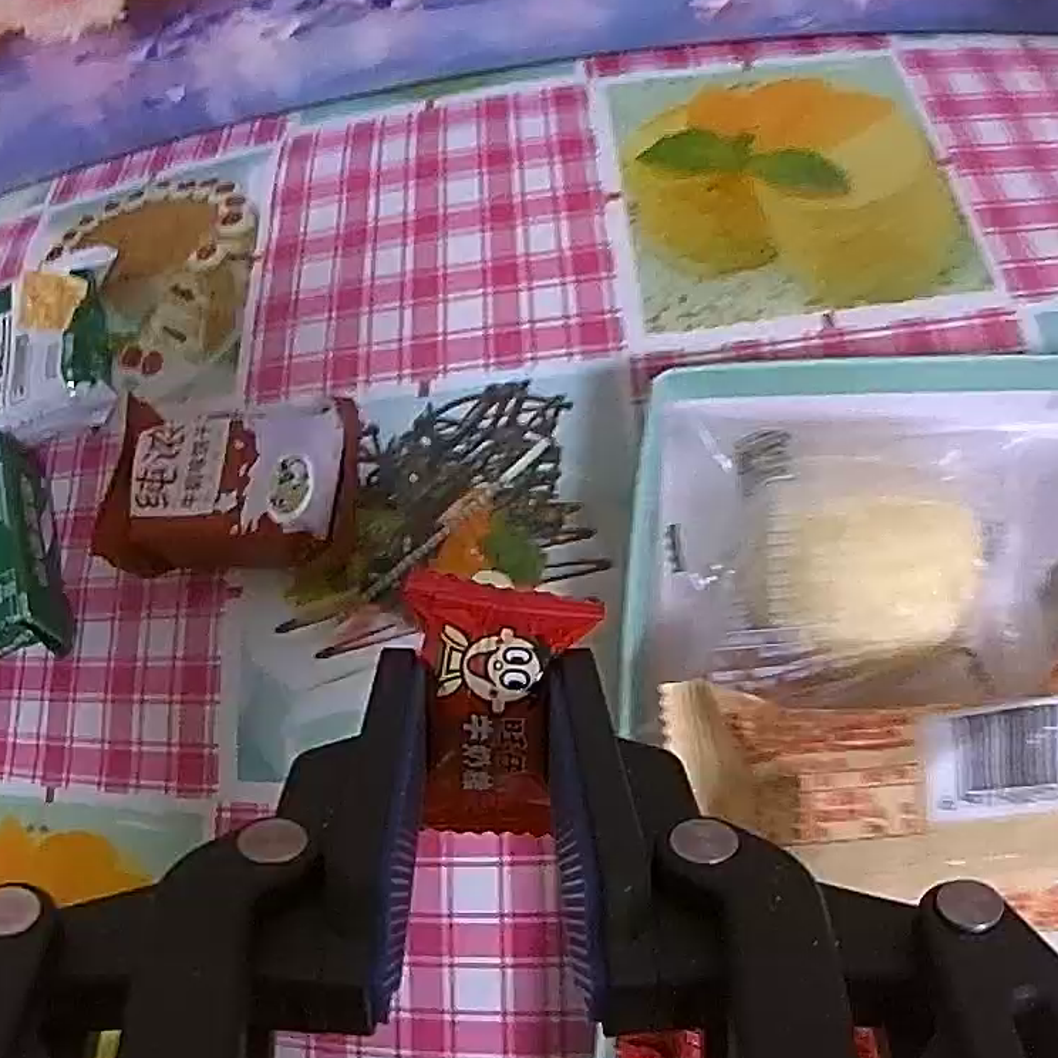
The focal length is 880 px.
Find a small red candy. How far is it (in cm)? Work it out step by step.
Location: (492, 701)
Endpoints: (453, 831), (507, 583)
Size in the image = √((507 - 453)² + (831 - 583)²) = 254 px
True size ≈ 3.7 cm
Distance = focal length · true size / size in the image = 880 · 3.7 / 254 = 12.8 cm
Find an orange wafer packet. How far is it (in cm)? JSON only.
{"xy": [916, 758], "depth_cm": 13.4}
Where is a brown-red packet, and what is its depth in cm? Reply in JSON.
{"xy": [233, 502], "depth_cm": 24.0}
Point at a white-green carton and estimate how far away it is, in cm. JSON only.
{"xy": [34, 353], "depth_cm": 28.7}
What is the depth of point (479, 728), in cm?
12.0
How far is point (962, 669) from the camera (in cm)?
17.1
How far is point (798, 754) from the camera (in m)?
0.144
